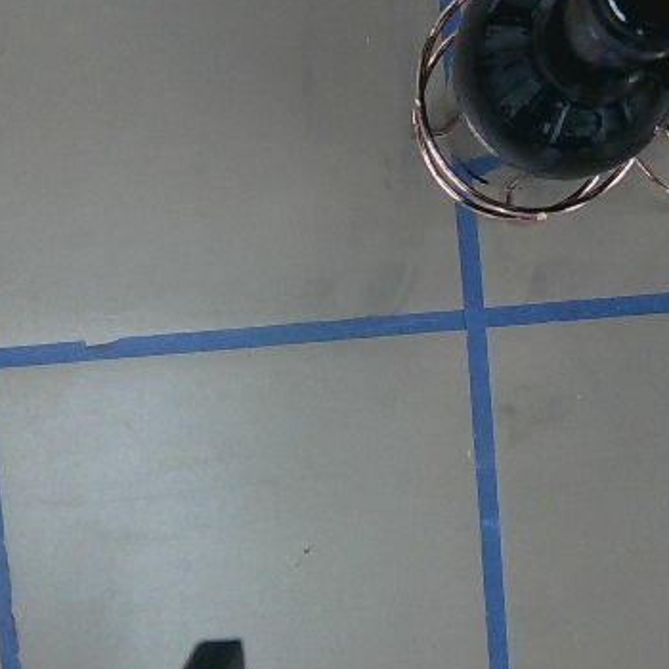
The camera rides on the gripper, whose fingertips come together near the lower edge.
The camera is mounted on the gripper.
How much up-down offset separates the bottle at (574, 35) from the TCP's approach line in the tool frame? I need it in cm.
up 12.3
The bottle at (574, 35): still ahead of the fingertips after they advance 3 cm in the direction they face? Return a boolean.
true
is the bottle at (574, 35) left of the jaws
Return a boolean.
false
